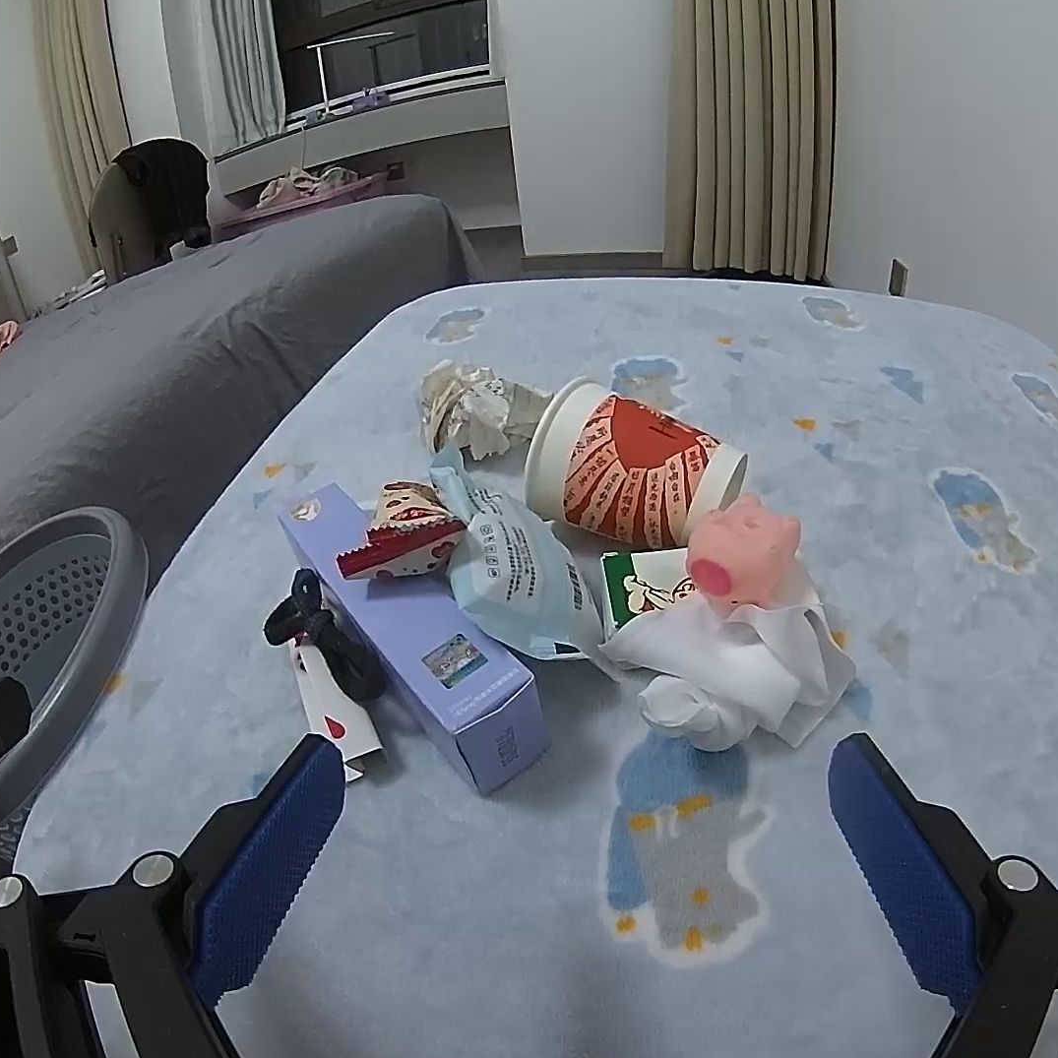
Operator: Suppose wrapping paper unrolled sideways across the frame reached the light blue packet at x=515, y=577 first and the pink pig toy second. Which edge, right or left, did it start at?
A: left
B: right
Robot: A
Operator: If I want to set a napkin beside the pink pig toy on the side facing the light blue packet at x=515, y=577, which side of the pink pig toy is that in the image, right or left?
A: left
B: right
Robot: A
